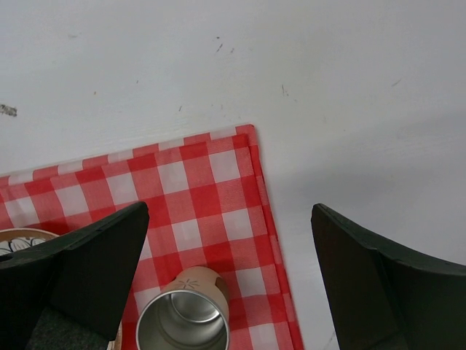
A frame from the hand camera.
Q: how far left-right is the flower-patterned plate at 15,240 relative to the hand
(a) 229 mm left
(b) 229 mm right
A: a
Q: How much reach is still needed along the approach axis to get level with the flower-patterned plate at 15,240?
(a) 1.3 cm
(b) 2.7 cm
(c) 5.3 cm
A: c
